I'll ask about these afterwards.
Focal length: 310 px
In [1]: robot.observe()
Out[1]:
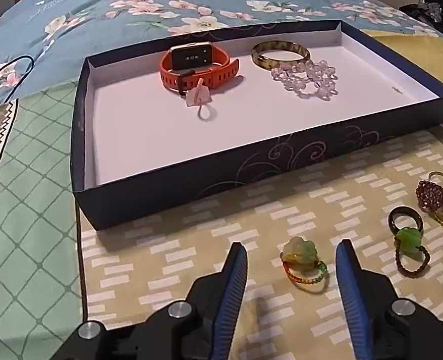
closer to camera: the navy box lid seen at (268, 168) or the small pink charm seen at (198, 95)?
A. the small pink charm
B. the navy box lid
B.
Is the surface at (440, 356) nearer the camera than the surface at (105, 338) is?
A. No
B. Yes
B.
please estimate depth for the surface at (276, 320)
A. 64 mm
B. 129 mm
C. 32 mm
B.
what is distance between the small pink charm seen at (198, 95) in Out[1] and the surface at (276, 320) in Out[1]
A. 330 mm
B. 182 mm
B.
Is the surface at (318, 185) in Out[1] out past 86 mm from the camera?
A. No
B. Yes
B.
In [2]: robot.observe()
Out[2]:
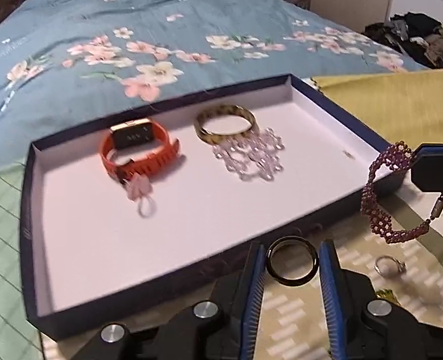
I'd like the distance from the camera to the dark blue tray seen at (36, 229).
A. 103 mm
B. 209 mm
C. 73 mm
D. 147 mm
B.
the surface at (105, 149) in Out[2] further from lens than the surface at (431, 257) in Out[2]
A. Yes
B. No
A.
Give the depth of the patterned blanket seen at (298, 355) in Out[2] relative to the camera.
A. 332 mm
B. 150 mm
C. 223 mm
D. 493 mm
B.
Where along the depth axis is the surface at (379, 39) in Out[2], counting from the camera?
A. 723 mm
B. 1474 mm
B.
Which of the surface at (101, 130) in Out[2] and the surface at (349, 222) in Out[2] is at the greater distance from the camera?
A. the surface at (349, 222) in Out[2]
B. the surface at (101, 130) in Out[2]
B.
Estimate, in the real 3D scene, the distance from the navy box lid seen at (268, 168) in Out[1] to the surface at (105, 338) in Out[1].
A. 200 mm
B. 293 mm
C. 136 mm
C.
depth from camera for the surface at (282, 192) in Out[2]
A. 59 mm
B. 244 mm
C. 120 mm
B.
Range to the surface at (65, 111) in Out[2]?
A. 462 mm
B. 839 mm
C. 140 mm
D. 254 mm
A.
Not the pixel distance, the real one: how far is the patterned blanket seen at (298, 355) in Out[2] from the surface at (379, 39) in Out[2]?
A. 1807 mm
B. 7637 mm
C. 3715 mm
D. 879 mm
A.
